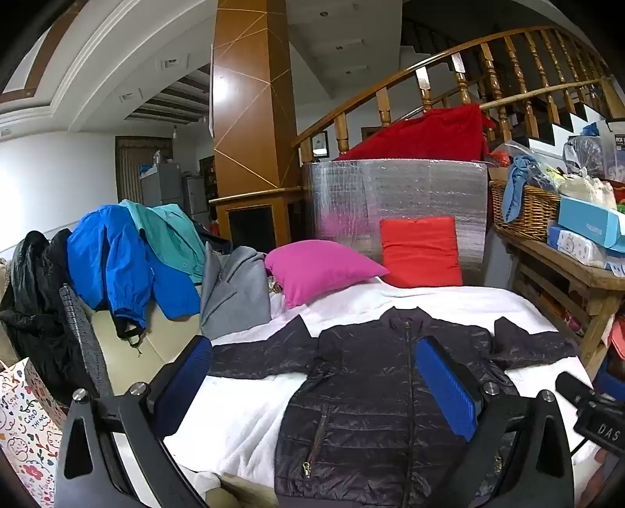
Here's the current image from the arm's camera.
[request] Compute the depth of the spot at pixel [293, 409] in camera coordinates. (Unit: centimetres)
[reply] 43.2 centimetres.
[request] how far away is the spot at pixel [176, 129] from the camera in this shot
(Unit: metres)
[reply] 3.355 metres.
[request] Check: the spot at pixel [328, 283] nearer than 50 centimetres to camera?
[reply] No.
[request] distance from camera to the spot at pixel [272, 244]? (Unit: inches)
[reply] 48.6 inches.
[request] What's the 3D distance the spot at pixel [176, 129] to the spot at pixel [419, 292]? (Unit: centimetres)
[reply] 466.9 centimetres.
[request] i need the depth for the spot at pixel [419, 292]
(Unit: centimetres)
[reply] 91.9 centimetres.
